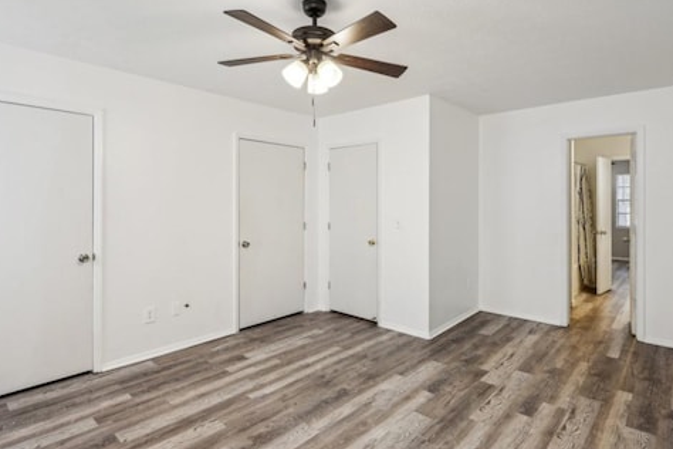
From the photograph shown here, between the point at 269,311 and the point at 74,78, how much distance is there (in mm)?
2829

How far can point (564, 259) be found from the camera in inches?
159

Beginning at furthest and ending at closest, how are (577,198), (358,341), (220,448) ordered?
1. (577,198)
2. (358,341)
3. (220,448)

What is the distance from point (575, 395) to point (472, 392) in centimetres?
72

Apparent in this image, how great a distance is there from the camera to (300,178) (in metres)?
4.57

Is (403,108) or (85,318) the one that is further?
(403,108)

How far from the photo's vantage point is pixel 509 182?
439 centimetres

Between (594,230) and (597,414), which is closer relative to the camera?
(597,414)

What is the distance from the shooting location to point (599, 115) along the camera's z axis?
3711mm

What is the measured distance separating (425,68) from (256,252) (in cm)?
255

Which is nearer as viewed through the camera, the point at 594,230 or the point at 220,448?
the point at 220,448

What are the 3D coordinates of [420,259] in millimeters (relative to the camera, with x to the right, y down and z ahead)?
(872, 349, 3834)

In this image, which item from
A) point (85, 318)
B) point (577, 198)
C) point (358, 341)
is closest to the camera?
point (85, 318)

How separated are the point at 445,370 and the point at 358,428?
1.06 meters

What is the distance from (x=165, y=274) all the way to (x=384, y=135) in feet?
8.47

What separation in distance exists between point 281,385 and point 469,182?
3.04 meters

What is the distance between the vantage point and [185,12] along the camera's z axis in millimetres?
2125

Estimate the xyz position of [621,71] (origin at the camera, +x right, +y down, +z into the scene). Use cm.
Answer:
(237, -127, 296)

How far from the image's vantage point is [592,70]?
9.67 feet

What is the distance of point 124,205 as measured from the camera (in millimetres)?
3255

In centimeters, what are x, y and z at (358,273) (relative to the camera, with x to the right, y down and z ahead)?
(27, 57, 444)

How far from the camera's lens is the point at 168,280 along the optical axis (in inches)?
139

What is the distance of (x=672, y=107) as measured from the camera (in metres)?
3.31
